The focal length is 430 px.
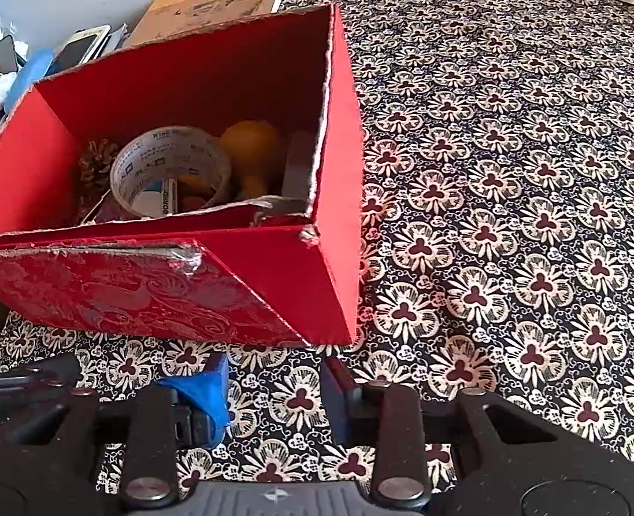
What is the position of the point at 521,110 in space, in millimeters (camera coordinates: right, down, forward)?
(186, -130, 341)

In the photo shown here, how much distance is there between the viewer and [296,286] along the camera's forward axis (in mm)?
203

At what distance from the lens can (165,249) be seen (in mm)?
175

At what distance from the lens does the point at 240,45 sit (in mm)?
289

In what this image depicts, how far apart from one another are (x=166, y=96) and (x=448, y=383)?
1.015 feet

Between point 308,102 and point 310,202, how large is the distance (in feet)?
0.631

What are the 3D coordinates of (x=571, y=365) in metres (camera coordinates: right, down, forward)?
(0.159, 0.066, 0.228)

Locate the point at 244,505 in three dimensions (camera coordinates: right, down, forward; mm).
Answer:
(-9, 35, 53)

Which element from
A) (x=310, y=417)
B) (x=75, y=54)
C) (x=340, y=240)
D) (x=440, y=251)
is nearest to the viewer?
(x=340, y=240)

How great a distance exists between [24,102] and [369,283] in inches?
13.36

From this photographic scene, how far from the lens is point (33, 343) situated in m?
0.317

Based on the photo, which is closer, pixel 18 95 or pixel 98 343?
pixel 98 343

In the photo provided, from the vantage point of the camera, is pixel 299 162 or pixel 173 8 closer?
pixel 299 162

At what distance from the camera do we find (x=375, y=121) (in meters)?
0.368

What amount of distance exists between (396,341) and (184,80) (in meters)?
0.257

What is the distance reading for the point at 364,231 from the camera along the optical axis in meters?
0.310

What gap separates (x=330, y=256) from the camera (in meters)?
0.187

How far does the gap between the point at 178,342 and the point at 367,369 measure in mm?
134

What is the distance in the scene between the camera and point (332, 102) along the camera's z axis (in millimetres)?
207

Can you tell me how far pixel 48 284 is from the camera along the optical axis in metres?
0.233

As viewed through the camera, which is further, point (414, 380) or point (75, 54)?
point (75, 54)

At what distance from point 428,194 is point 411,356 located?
12.6cm

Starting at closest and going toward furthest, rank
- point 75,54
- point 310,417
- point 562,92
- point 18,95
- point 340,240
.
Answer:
point 340,240
point 310,417
point 562,92
point 18,95
point 75,54
